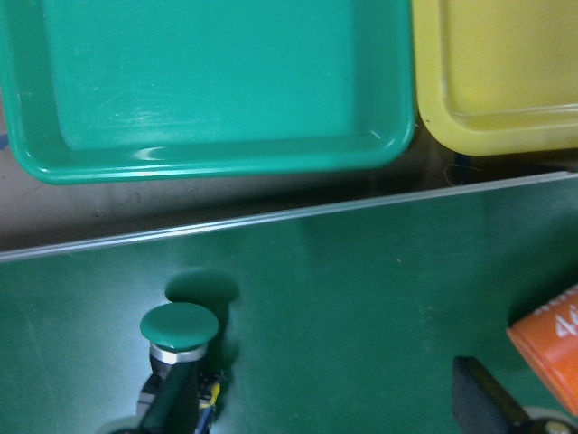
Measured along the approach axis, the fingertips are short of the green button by 4.7 cm.
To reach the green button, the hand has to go left.
